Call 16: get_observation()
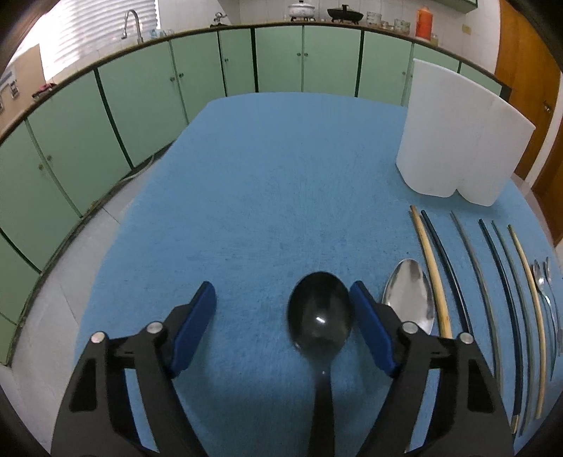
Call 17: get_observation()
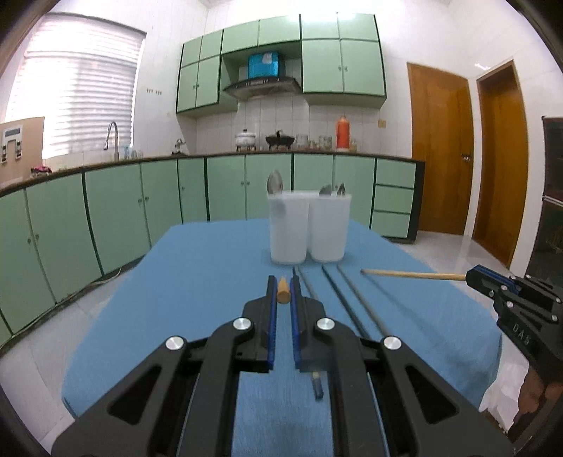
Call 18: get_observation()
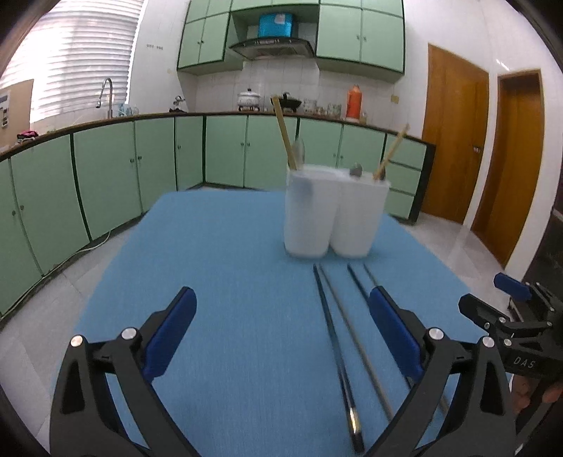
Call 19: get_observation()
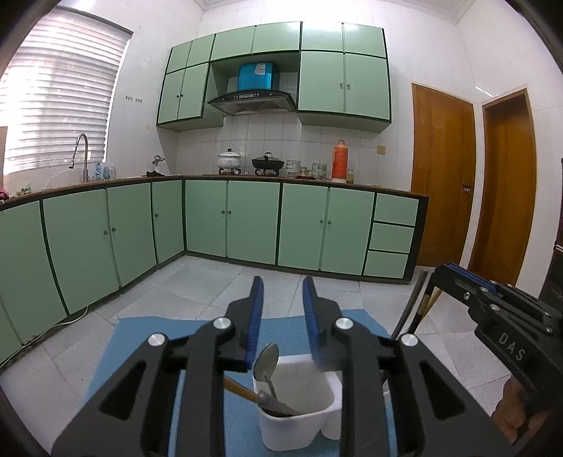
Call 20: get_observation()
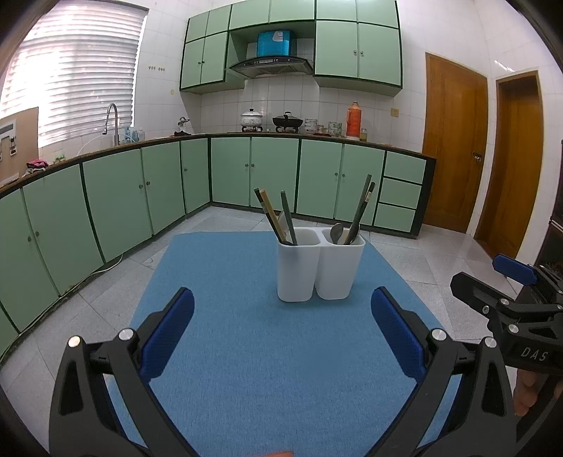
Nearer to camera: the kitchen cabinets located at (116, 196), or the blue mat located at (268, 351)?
The blue mat is nearer the lens.
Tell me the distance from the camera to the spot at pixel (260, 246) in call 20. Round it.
Roughly 0.57 metres from the viewpoint.
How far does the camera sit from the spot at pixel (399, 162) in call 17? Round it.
Its depth is about 1.61 metres.
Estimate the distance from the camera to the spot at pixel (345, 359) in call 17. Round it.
Roughly 0.06 metres.
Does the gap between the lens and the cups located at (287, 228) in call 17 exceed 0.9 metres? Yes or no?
no
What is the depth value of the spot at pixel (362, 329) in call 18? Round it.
Depth: 0.21 metres.
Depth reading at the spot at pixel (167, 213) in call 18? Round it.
It's 0.41 metres away.
